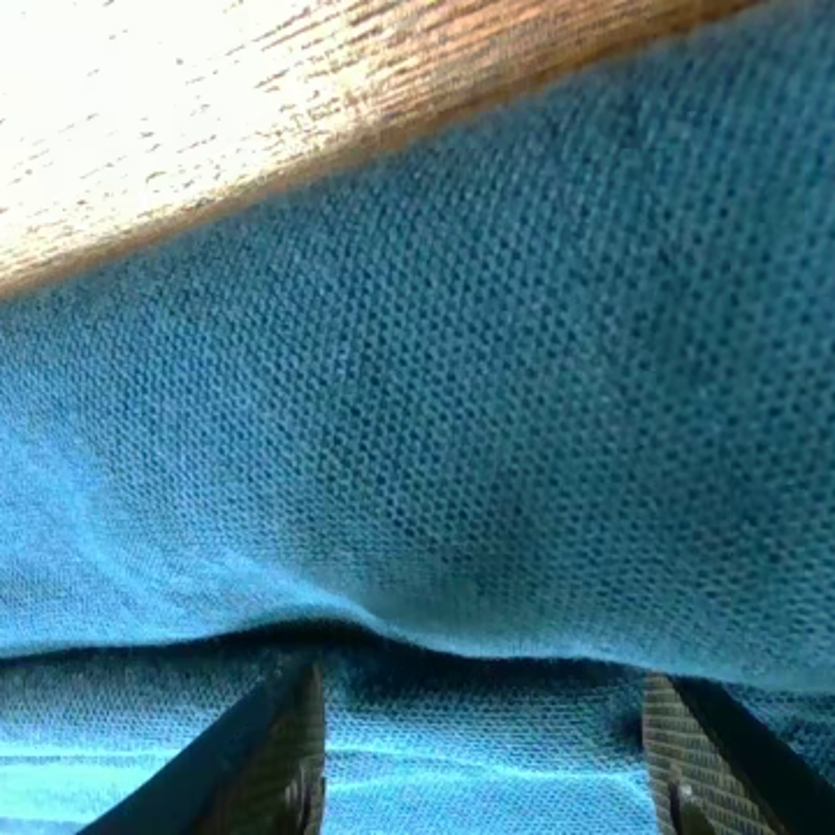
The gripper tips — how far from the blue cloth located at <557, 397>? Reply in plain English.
The gap from the gripper tips to the blue cloth located at <557, 397> is around 1.7 in.
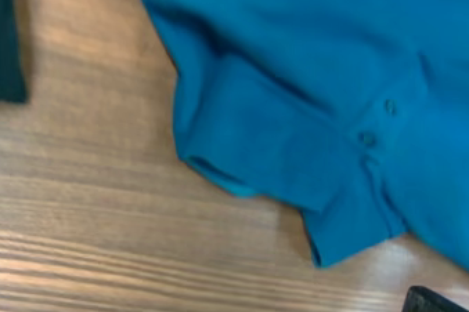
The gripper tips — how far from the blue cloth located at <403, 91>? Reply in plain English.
The gap from the gripper tips to the blue cloth located at <403, 91> is around 14.4 in.
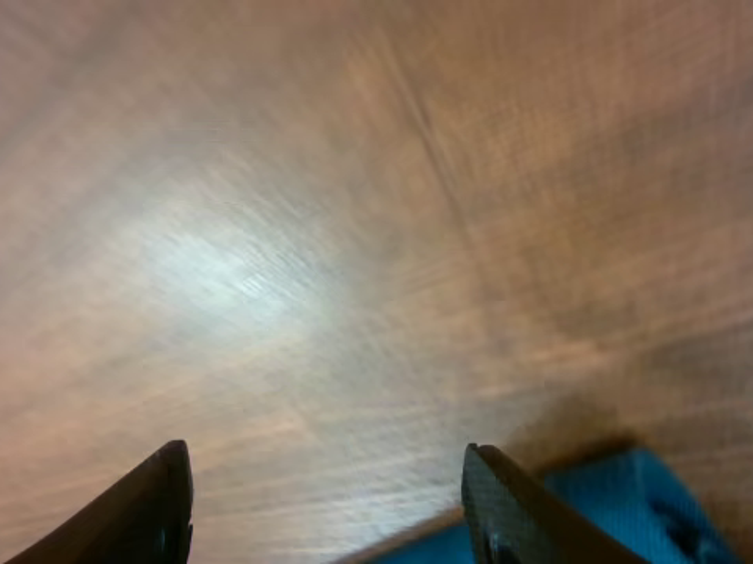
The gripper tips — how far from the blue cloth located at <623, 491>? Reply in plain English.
The gap from the gripper tips to the blue cloth located at <623, 491> is around 3.3 in.
